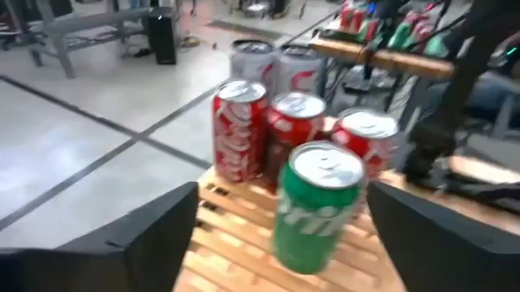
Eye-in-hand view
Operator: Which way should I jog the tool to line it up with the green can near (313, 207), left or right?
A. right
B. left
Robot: A.
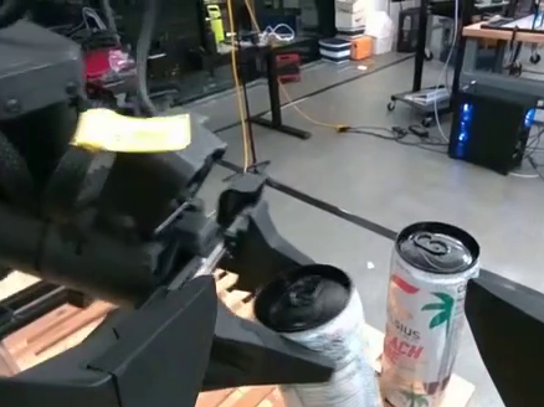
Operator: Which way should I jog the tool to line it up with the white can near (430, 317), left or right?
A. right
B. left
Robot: A.
